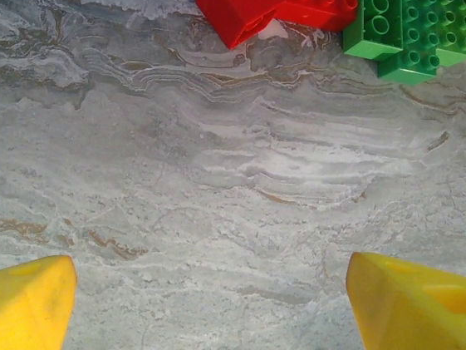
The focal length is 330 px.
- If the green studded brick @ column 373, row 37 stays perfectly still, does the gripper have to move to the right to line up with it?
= Yep.
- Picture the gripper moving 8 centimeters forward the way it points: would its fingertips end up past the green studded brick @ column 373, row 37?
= Nope.
